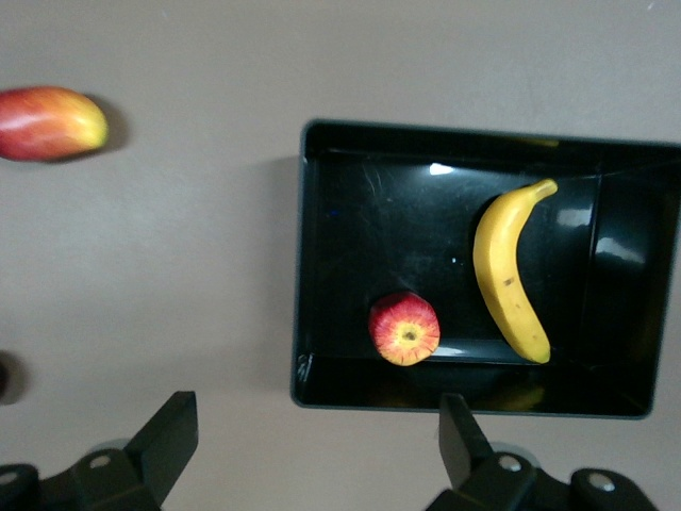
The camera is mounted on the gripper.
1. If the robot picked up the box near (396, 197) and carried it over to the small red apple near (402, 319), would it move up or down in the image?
down
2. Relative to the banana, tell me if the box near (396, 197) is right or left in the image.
left
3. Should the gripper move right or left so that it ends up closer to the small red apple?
right
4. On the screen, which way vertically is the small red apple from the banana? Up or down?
down
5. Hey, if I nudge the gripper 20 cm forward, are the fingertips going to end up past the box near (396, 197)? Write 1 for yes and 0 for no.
0
